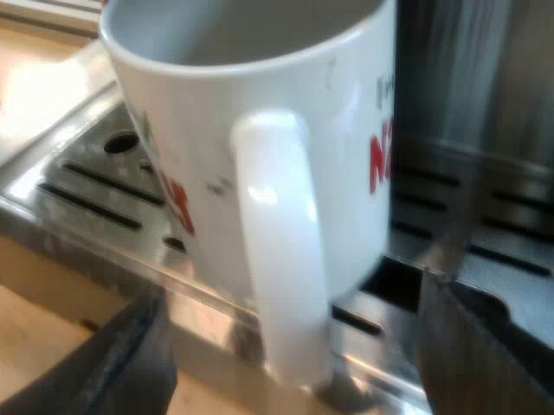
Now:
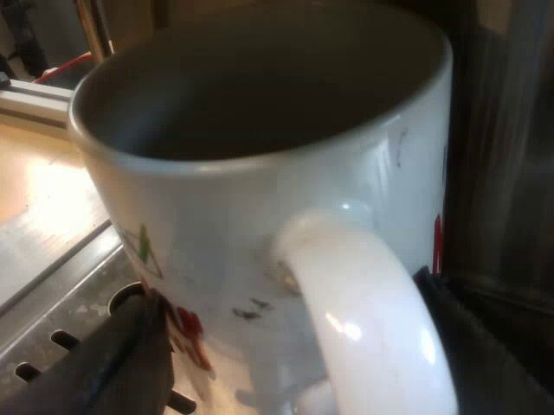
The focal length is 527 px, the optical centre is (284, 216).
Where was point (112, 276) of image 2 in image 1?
[103, 128]
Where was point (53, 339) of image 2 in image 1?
[62, 167]
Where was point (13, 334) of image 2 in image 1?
[31, 166]
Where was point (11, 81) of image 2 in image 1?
out of view
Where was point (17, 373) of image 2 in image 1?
[38, 188]
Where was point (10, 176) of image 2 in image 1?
[8, 71]
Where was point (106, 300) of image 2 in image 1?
[100, 143]
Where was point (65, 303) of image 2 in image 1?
[69, 146]
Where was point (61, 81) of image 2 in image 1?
out of view
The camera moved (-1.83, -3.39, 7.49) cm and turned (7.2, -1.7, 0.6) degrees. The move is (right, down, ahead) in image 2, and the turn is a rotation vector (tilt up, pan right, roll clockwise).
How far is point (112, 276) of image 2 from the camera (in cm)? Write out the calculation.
Same point in image 1: (103, 128)
Lens distortion: small
Without the rotation = (103, 128) rotated by (-7.2, 1.7, -0.6) degrees = (122, 197)
Shift in y = 197 - 276 = -79 px
Pixels from centre = 197 - 216 = -19 px
Depth = (focal length · move down - pixels from centre · move ahead) / shift = (527 · (-3.39) - (-19) · 7.49) / (-79) = (-1786.53 - (-142.31)) / (-79) = -1644.22 / (-79) = 20.8 cm
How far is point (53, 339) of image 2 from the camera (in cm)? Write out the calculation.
Same point in image 1: (62, 167)
Lens distortion: small
Without the rotation = (62, 167) rotated by (-7.2, 1.7, -0.6) degrees = (81, 236)
Shift in y = 236 - 339 = -103 px
Pixels from centre = 236 - 216 = 20 px
Depth = (focal length · move down - pixels from centre · move ahead) / shift = (527 · (-3.39) - 20 · 7.49) / (-103) = (-1786.53 - 149.8) / (-103) = -1936.33 / (-103) = 18.8 cm
